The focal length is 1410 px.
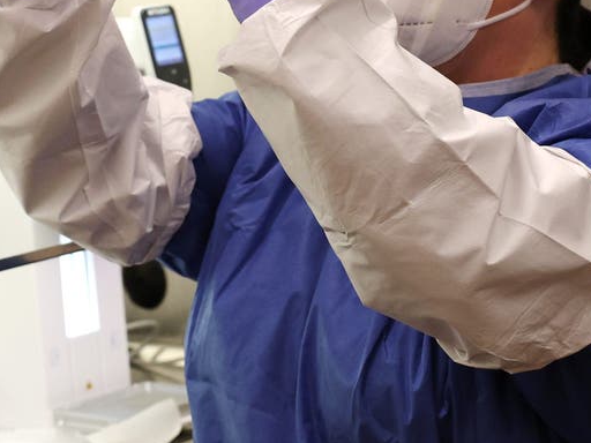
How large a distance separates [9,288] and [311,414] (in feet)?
2.73

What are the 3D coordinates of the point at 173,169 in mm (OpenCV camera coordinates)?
(-117, -50, 1357)

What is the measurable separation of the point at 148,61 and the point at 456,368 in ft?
3.24

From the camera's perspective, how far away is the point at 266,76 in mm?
915

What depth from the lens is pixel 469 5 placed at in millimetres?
1197

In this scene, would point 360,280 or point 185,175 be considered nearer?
point 360,280

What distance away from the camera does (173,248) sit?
4.73 feet

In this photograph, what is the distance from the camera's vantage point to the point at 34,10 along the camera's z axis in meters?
1.25

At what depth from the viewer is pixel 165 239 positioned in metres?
1.42

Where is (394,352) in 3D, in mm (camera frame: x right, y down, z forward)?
(80, 106, 1137)

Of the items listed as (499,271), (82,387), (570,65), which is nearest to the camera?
(499,271)

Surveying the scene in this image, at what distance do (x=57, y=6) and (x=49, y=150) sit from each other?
0.45ft

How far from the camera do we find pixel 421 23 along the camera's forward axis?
117 cm

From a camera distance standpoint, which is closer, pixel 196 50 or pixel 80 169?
pixel 80 169

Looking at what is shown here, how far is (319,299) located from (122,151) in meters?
0.26

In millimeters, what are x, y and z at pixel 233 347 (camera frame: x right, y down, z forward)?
(-55, 114, 1274)

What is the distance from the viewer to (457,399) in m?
1.12

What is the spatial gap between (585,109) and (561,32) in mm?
224

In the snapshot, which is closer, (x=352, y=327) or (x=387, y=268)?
(x=387, y=268)

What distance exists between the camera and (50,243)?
5.83ft

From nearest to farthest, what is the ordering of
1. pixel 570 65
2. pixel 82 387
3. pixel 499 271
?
pixel 499 271 → pixel 570 65 → pixel 82 387

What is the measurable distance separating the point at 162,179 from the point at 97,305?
69cm

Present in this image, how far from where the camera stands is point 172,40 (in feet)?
6.60
